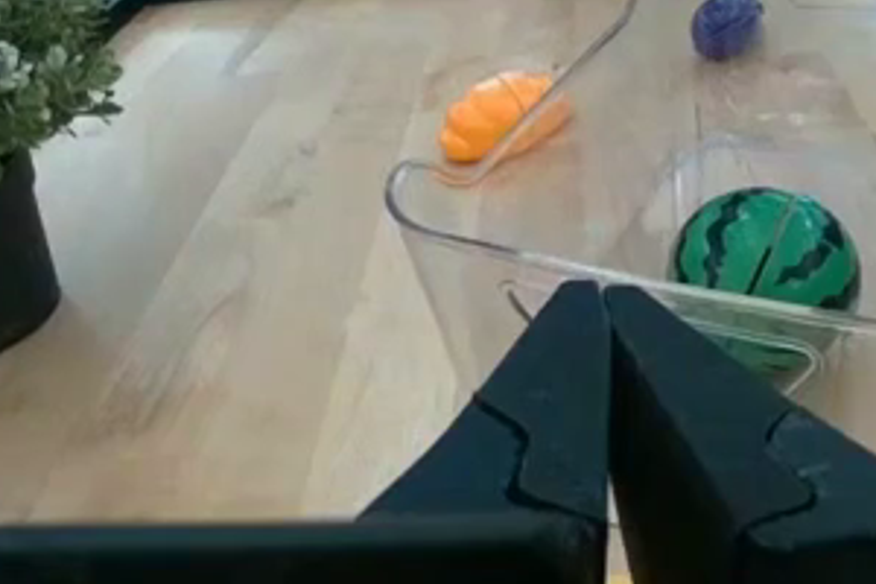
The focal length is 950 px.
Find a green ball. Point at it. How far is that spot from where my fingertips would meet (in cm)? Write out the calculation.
Where the fingertips would meet: pixel (612, 335), depth ≈ 11.0 cm
Green ball: pixel (766, 246), depth ≈ 30.8 cm
Ahead = object depth - fingertip depth = 30.8 - 11.0 = 19.8 cm
Right of the fingertips ≈ 6.9 cm
Down from the fingertips ≈ 0.6 cm
Total distance = √(ahead² + right² + down²) = √(19.8² + 6.9² + 0.6²) = 21.0 cm
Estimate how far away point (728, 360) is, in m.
0.085
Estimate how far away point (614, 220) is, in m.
0.425
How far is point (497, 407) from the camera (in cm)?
7.5
